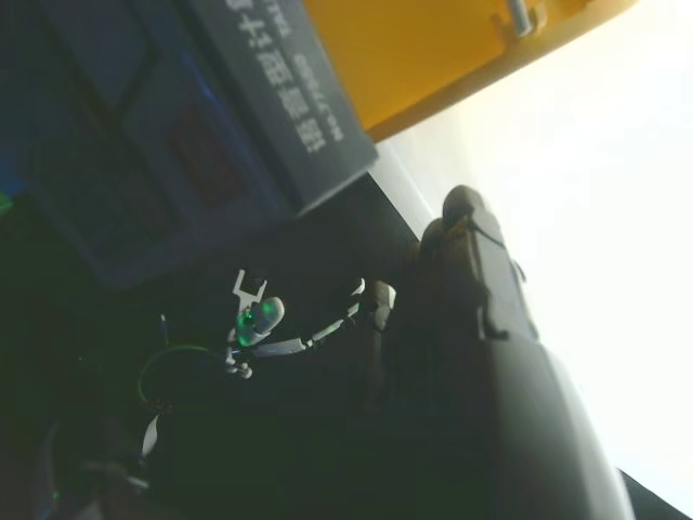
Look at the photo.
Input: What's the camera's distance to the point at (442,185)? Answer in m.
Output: 0.517 meters.
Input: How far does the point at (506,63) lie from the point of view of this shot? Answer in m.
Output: 0.219 meters.
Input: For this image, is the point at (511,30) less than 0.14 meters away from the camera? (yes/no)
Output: No.
